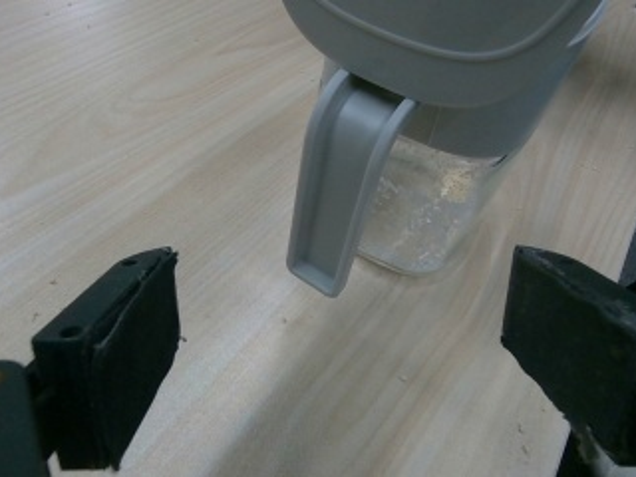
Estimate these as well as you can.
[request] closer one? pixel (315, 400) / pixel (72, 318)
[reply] Pixel (72, 318)
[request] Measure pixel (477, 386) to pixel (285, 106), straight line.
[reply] 0.180 m
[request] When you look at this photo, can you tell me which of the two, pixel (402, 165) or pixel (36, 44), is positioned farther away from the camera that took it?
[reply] Pixel (36, 44)
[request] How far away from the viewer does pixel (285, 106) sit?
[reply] 0.253 m
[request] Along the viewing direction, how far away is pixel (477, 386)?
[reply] 0.159 m
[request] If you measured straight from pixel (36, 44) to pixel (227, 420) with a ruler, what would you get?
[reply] 0.265 m
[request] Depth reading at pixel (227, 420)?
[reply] 0.143 m
